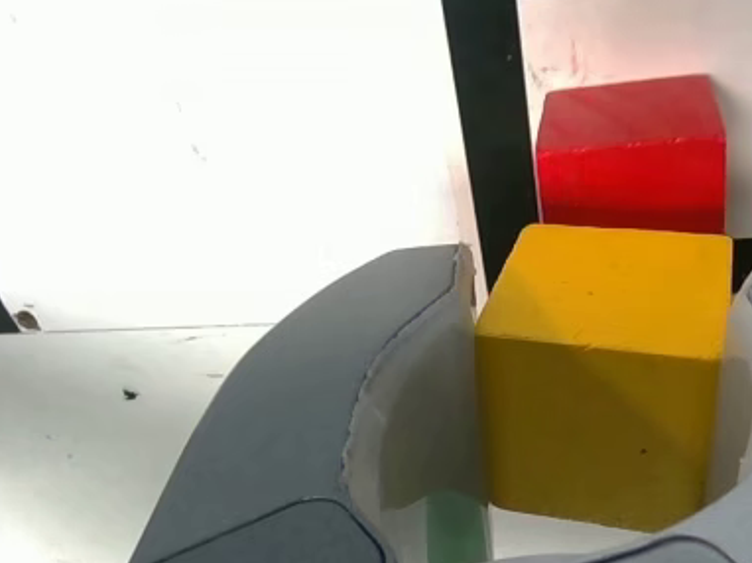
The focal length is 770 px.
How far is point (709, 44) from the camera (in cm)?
18.3
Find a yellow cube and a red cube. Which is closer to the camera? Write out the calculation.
Yellow cube: pixel (599, 331), depth ≈ 12.0 cm
Red cube: pixel (628, 154), depth ≈ 16.3 cm
Depths: 12.0 < 16.3
Answer: yellow cube
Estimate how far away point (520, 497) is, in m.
0.132
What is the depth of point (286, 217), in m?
0.227
